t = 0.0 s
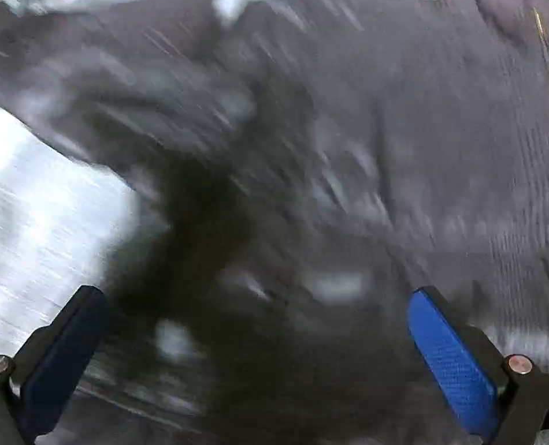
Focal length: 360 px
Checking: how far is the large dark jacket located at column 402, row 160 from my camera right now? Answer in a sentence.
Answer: The depth is 0.165 m.
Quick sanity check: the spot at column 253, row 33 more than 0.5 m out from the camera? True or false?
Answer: false
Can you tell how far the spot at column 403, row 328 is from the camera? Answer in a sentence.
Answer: The depth is 0.125 m.
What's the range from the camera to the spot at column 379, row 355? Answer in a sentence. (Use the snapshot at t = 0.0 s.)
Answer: I'd estimate 0.121 m.
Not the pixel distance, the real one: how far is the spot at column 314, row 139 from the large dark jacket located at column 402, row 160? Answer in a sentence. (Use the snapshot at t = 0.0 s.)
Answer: The distance is about 0.045 m.
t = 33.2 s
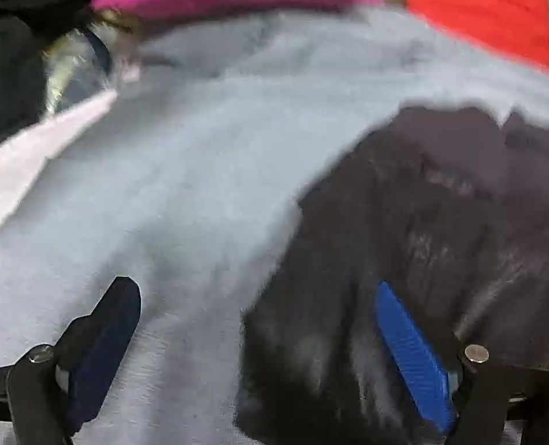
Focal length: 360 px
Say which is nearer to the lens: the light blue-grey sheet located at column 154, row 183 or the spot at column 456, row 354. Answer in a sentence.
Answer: The spot at column 456, row 354 is the nearer one.
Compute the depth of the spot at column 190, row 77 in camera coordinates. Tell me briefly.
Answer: Close to 0.465 m.
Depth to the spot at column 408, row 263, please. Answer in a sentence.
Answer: The camera is 0.177 m from the spot at column 408, row 263.
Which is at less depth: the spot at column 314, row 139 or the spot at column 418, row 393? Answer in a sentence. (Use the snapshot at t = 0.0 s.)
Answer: I'd say the spot at column 418, row 393.
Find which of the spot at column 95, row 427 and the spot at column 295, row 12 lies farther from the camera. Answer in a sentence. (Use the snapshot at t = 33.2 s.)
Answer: The spot at column 295, row 12 is deeper.
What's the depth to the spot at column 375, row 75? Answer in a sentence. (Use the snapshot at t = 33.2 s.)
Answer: I'd say 0.445 m.
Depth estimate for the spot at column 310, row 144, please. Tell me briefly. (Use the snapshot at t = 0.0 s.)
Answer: 0.168 m, roughly.
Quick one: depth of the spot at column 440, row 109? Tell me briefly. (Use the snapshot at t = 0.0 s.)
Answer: Estimated at 0.181 m.
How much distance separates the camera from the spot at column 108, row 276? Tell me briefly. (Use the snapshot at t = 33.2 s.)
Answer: Roughly 0.226 m from the viewpoint.
